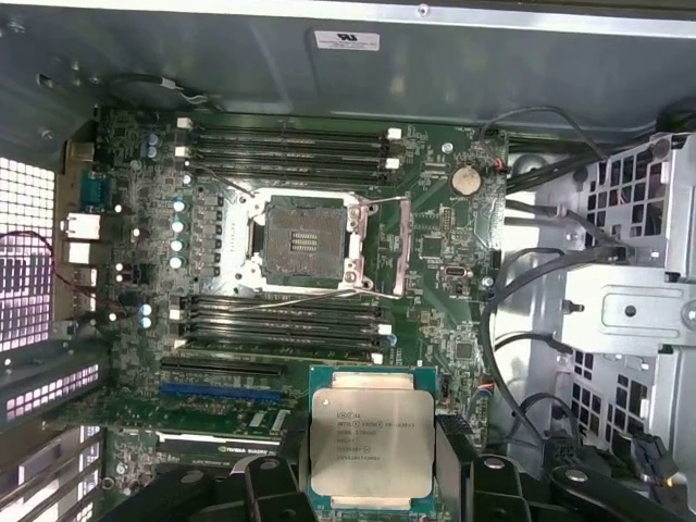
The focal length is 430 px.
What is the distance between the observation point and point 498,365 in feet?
1.074

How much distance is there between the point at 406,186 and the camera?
31.4 centimetres

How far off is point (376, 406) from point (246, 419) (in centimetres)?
15.3

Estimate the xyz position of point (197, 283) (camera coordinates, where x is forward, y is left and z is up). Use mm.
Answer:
(320, 112, -13)

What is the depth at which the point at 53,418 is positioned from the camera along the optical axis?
0.260 m

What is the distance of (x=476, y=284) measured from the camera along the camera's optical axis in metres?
0.315

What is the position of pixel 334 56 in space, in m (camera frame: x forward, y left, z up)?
(0.220, 0.007, 0.108)

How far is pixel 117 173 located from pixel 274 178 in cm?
11.9

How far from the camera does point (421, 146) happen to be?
31.3 cm

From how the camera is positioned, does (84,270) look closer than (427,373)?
No

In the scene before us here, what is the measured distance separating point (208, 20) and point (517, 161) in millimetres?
240

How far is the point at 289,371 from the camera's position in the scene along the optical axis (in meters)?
0.320

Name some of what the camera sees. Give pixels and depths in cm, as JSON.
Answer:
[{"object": "motherboard", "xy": [432, 286], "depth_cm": 31.6}, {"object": "cpu", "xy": [370, 442], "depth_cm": 14.6}]

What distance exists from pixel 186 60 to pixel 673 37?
22.9 cm

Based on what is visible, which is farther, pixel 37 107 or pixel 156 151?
pixel 156 151

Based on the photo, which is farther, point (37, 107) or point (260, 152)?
point (260, 152)

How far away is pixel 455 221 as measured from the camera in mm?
314

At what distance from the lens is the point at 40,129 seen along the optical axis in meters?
0.247
